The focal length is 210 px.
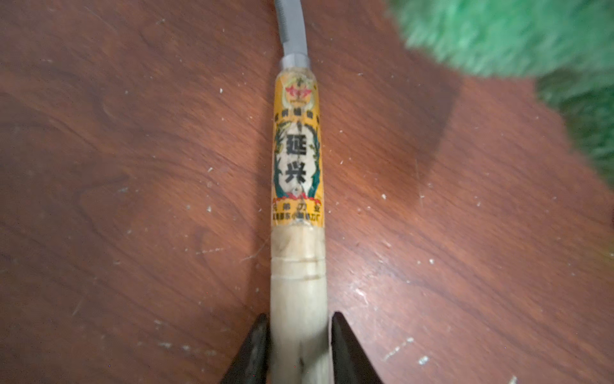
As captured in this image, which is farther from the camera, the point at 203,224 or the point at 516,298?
the point at 516,298

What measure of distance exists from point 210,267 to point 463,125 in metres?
0.160

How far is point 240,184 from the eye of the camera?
105 millimetres

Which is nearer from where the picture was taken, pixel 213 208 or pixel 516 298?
pixel 213 208

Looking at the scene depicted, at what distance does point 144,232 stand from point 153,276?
0.73 inches

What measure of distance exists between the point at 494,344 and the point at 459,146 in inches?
4.13

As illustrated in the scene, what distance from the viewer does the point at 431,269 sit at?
116mm

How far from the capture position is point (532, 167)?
0.443 ft

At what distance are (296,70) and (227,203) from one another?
0.219ft

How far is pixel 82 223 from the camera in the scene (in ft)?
0.306

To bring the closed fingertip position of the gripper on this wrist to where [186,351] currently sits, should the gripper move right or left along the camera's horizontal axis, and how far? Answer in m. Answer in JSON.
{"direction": "left", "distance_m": 0.050}

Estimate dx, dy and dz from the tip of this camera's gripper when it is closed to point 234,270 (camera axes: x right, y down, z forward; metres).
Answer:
(-0.031, -0.019, 0.005)

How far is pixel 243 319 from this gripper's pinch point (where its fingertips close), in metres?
0.027

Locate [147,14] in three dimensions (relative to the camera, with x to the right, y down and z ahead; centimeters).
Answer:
(-7.7, -8.6, 10.8)

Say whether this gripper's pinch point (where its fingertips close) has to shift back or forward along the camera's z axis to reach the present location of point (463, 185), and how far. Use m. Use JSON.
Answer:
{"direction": "forward", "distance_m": 0.030}

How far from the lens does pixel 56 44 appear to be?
0.100 metres

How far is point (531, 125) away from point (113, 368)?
0.256 metres

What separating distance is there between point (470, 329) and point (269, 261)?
0.114 meters

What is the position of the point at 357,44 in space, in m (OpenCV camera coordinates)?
(0.032, -0.083, 0.125)

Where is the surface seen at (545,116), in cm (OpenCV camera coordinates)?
(15.9, -5.1, 14.1)

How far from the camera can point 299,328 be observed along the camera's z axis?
3.23 inches

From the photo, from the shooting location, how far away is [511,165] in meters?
0.133

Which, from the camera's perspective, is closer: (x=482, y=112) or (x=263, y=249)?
(x=263, y=249)

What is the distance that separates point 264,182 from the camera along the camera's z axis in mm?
107

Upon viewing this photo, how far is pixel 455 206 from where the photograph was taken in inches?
4.85
